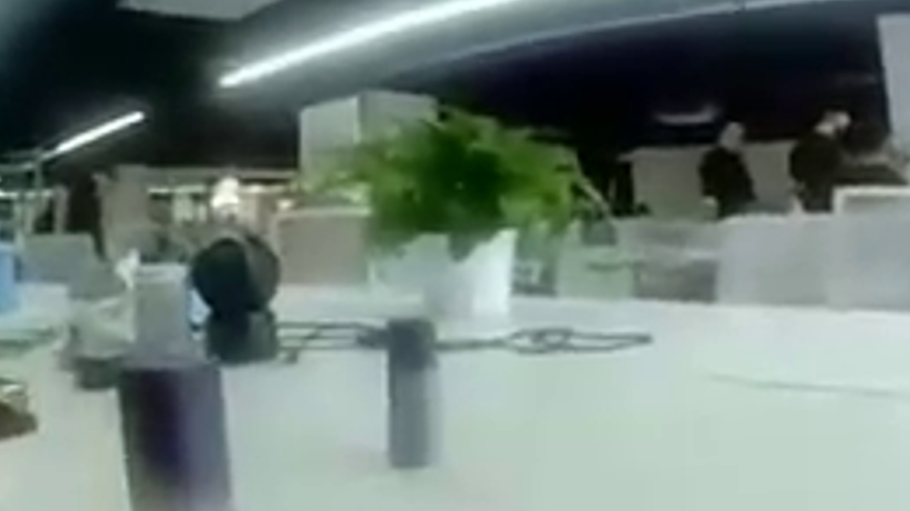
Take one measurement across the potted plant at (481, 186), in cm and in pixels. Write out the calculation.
Actual size ≈ 27.2 cm
Edge pixels: (403, 252), (540, 137)
Size in the image = √((540 - 403)² + (252 - 137)²) = 179 px
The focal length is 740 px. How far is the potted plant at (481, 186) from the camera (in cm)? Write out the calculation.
Distance from the camera = focal length × actual size / size in the image = 740 × 27.2 / 179 = 112.4 cm
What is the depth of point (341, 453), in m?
0.446
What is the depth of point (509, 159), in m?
1.051
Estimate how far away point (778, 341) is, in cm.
75.7
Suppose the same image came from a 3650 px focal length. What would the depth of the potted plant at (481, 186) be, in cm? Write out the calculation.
Distance from the camera = focal length × actual size / size in the image = 3650 × 27.2 / 179 = 554.6 cm
